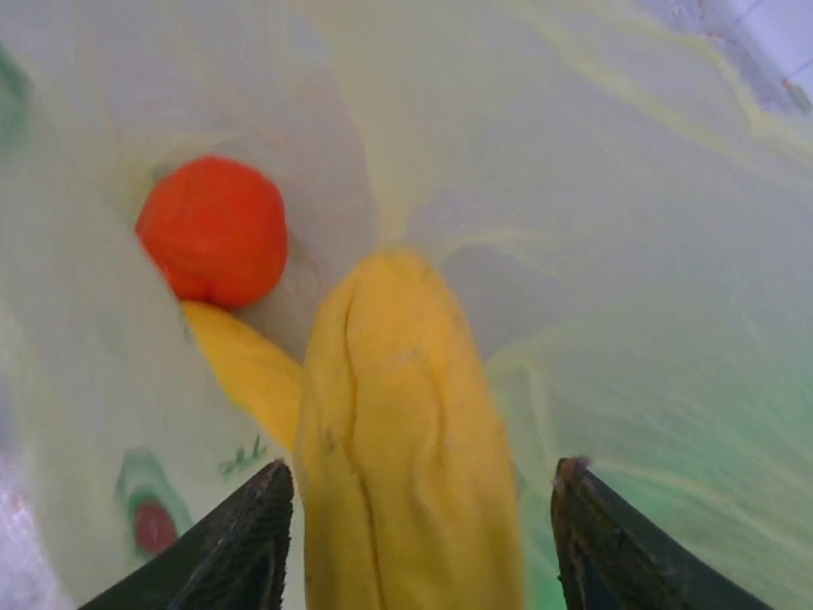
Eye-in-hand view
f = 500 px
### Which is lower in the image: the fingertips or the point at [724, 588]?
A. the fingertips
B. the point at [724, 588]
B

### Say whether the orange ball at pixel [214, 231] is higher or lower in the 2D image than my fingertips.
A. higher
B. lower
A

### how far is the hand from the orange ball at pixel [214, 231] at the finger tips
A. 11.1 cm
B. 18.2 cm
B

